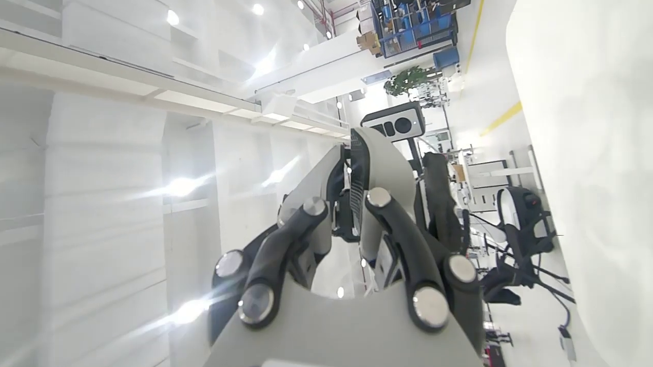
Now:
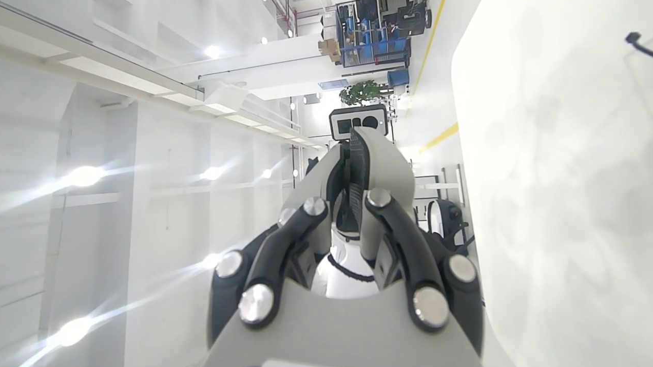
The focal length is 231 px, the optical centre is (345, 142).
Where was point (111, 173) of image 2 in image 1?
[200, 183]
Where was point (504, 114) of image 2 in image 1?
[581, 86]
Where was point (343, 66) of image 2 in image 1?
[384, 57]
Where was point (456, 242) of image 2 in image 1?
[537, 234]
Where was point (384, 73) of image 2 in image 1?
[430, 55]
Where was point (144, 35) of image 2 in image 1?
[210, 63]
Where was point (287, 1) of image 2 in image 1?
[322, 4]
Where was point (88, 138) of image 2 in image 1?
[181, 156]
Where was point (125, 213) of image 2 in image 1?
[214, 215]
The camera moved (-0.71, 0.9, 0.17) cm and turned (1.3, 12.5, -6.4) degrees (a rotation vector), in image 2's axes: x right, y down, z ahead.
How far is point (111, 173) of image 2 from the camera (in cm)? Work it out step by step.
In image 1: (200, 183)
Lens distortion: small
Without the rotation = (200, 183) rotated by (-1.3, -12.5, 6.4) degrees = (111, 174)
Shift in y = 174 - 173 = 1 px, too small to triangulate
Estimated depth ~ 363.2 cm
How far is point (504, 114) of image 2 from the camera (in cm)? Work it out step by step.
In image 1: (581, 86)
Lens distortion: small
Without the rotation = (581, 86) rotated by (-1.3, -12.5, 6.4) degrees = (499, 120)
Shift in y = 120 - 114 = 6 px, too small to triangulate
Estimated depth ~ 33.4 cm
